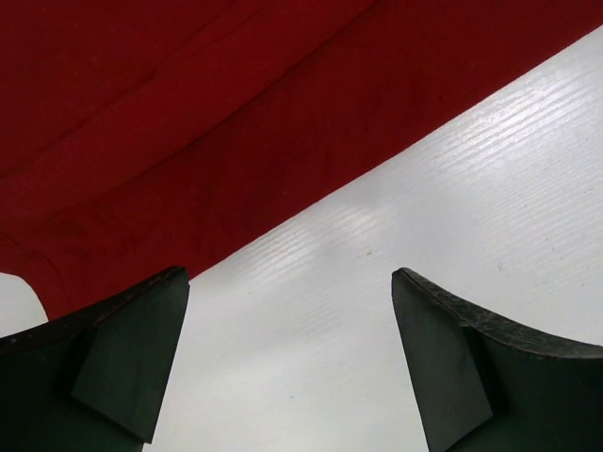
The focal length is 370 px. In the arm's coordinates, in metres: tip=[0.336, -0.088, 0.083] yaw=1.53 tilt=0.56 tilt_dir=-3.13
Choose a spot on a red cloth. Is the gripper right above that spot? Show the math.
Red cloth: pixel (172, 127)
Where the gripper would land: (297, 219)
Gap right in the image ≈ -0.063 m
Gap up in the image ≈ 0.052 m
Image right, in the arm's axes = (cos(yaw), sin(yaw)) = (cos(1.53), sin(1.53)) = (0.041, 0.999)
Image up, in the arm's axes = (-sin(yaw), cos(yaw)) = (-0.999, 0.041)
Move = gap right × image right + gap up × image up = -0.063 × (0.041, 0.999) + 0.052 × (-0.999, 0.041) = (-0.055, -0.061) m
Target = tip + move = (0.336, -0.088) + (-0.055, -0.061) = (0.281, -0.149) m
Distance to move = √((-0.055)² + (-0.061)²) = 0.082 m
Lined up (within 0.02 m)? 0.082 ≥ 0.02, so no
